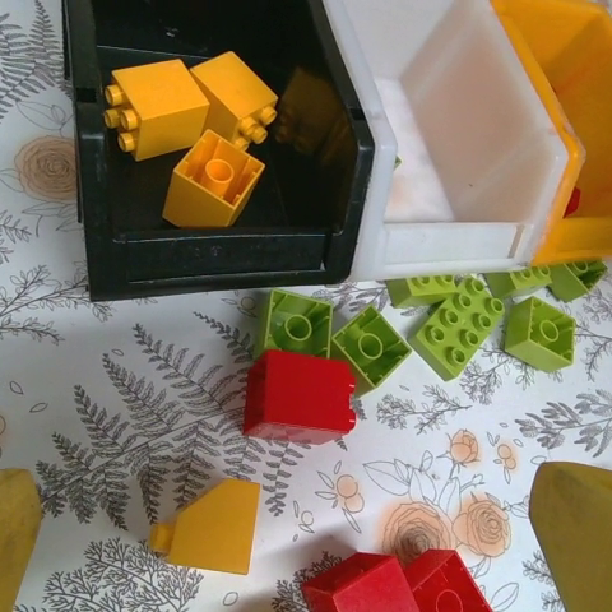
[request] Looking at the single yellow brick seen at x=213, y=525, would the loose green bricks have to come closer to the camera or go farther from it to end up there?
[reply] closer
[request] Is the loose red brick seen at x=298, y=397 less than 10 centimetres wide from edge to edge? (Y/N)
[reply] Y
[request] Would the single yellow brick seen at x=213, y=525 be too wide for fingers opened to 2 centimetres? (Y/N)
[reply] Y
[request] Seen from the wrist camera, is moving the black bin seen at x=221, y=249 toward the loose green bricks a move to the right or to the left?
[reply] right
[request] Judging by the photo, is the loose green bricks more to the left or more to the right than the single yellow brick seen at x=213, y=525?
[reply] right
